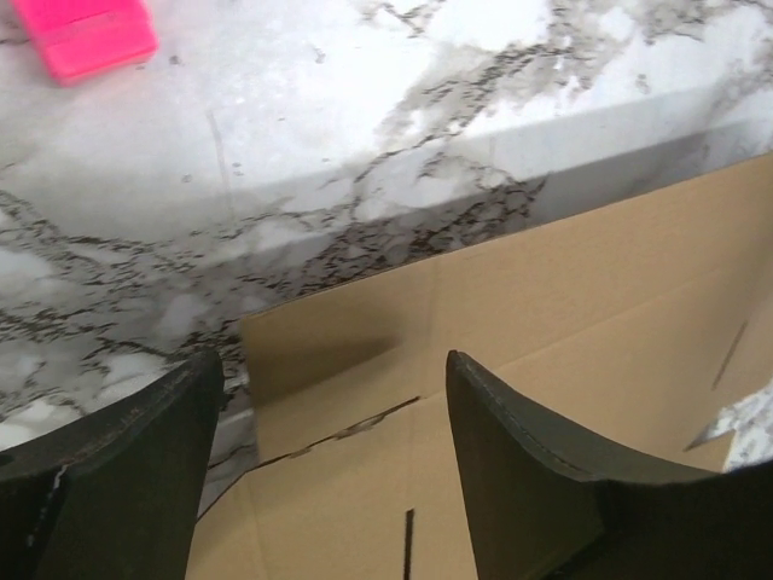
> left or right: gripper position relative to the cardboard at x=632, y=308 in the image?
left
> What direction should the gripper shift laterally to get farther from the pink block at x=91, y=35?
right
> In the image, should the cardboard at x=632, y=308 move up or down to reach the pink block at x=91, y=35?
up
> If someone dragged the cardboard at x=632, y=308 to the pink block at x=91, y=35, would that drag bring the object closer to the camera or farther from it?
closer
